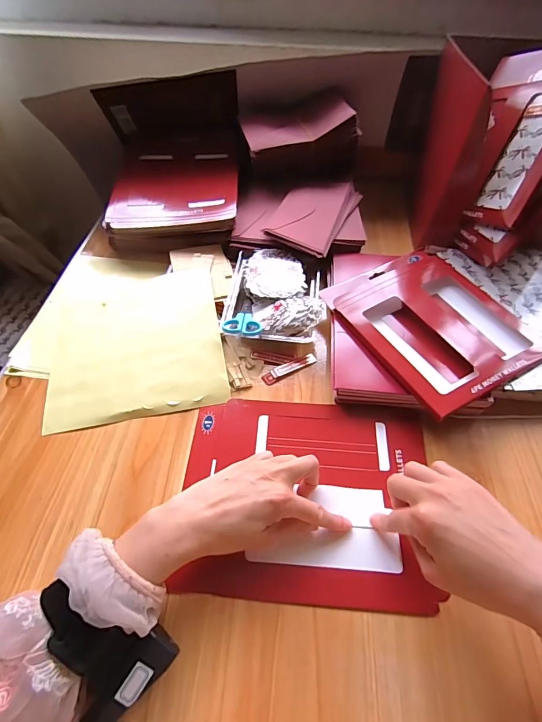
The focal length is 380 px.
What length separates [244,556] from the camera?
35.2cm

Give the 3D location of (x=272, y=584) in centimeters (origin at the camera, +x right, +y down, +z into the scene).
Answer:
(0.1, 20.2, 34.1)

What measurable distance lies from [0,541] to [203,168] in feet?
2.019

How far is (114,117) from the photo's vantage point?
26.03 inches

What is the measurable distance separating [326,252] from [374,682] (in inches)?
19.28

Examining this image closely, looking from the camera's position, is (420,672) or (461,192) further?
(461,192)

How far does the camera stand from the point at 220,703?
0.290 meters

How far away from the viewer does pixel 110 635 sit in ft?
0.881

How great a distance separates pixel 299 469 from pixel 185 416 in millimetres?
159

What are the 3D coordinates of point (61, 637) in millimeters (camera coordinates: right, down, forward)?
(-142, 188, 256)

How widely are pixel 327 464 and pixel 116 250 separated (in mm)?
485

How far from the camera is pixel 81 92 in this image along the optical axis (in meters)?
0.609

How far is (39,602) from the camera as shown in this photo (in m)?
0.276

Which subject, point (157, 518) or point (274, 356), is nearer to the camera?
point (157, 518)

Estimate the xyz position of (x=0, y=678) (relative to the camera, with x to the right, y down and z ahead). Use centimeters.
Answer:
(-17.2, 20.2, 24.1)

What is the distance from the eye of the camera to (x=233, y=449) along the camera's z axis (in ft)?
1.370

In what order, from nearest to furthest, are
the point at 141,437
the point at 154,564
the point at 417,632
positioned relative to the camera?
1. the point at 154,564
2. the point at 417,632
3. the point at 141,437

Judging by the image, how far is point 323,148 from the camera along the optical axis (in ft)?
2.063

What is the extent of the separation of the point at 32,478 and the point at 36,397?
0.344 ft

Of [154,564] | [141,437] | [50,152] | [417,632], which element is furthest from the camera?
[50,152]

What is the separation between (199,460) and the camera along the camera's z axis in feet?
1.349

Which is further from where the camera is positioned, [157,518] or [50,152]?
[50,152]

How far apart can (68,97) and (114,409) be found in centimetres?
53.2
